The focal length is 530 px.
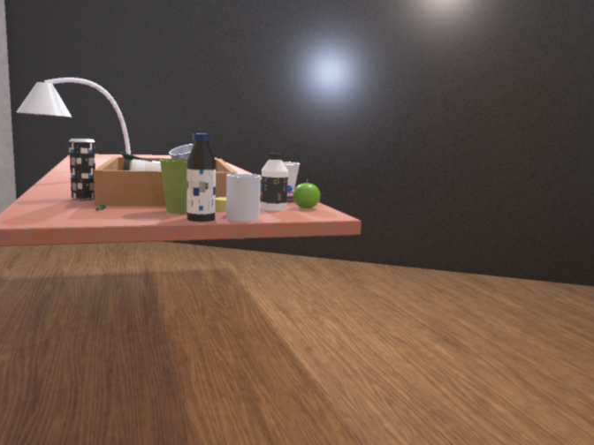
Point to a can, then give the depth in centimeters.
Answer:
[82,169], 116.6 centimeters

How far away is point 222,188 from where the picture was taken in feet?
3.848

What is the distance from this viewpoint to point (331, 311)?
2.701 m

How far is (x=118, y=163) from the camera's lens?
4.857ft

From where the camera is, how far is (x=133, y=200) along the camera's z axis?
1135mm

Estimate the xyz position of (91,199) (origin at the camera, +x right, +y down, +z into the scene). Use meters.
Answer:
(-0.461, -0.051, 1.193)

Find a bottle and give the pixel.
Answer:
(201, 181)

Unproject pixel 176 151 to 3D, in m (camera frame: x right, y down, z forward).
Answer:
(-0.334, -0.196, 1.470)

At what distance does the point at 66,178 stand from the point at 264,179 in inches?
29.13

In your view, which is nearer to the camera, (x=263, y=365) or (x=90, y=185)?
(x=90, y=185)

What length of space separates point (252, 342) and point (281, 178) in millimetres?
1305

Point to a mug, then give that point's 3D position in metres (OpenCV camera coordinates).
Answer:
(243, 197), at (-0.101, -0.048, 1.006)

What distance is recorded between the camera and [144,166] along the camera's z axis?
128.7 cm

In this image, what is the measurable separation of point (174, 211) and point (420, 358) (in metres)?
1.472

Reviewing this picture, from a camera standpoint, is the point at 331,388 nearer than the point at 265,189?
No

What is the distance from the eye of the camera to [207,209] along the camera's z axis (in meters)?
0.993

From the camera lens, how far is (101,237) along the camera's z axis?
3.023 ft

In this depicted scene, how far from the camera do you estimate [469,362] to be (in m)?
2.174

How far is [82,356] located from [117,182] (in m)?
1.232

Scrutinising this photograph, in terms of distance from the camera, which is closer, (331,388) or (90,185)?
(90,185)
